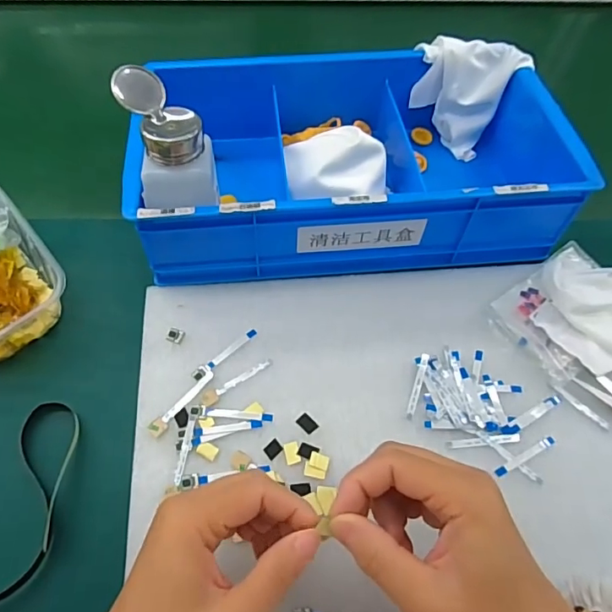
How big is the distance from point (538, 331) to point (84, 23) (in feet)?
2.39

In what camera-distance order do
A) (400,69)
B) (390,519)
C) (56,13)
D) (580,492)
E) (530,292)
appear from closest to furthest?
(390,519), (580,492), (530,292), (400,69), (56,13)

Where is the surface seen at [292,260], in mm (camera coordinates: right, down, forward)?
(-13, -37, 403)

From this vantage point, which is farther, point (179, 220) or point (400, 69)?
point (400, 69)

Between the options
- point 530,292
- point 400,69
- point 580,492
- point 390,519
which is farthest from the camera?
point 400,69

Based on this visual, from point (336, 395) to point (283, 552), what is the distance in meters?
0.14

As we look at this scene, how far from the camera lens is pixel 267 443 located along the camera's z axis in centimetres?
34.6

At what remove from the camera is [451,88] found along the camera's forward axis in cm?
47.9

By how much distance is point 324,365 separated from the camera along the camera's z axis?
376 millimetres

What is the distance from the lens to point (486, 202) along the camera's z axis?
37.0 centimetres

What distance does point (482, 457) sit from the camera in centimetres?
34.7

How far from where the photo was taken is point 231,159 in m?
0.50

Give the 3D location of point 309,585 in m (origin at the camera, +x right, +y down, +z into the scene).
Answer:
(0.002, 0.174, 0.303)

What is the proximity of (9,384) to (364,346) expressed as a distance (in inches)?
10.94

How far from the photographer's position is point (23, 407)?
1.158 feet

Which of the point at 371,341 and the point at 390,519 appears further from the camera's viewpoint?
the point at 371,341

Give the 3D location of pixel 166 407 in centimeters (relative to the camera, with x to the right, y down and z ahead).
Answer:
(-10.4, 7.5, 35.3)

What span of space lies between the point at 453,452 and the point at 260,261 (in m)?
0.20

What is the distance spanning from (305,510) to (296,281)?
20.4 centimetres

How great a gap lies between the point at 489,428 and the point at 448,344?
6.9 centimetres

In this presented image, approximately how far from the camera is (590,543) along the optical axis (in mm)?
323

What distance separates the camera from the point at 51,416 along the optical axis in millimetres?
351

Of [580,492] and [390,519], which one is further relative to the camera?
[580,492]
